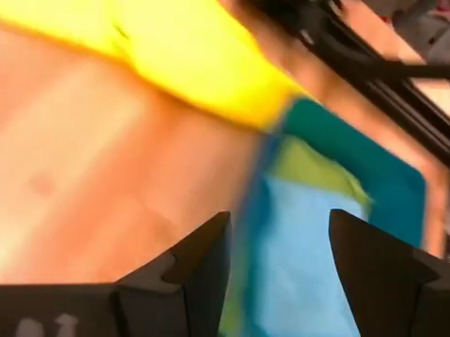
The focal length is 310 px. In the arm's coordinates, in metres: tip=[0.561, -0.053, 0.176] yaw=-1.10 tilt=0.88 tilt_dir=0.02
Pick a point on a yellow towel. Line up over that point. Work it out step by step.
Yellow towel: pixel (186, 46)
Where the gripper would land: (168, 268)
Offset right in the image: about -0.013 m (as if seen from straight overhead; perspective puts the point's pixel right of the landing spot)
Offset up in the image: about 0.204 m
Image right, in the arm's axes = (cos(yaw), sin(yaw)) = (cos(-1.10), sin(-1.10)) = (0.454, -0.891)
Image up, in the arm's axes = (-sin(yaw), cos(yaw)) = (0.891, 0.454)
Move = offset right * image right + offset up * image up = -0.013 * (0.454, -0.891) + 0.204 * (0.891, 0.454) = (0.176, 0.104) m
Target = tip + move = (0.561, -0.053) + (0.176, 0.104) = (0.737, 0.051) m
Length of the move = sqrt(0.176^2 + 0.104^2) = 0.204 m
Already lined up (within 0.02 m)? 0.204 >= 0.02, so no
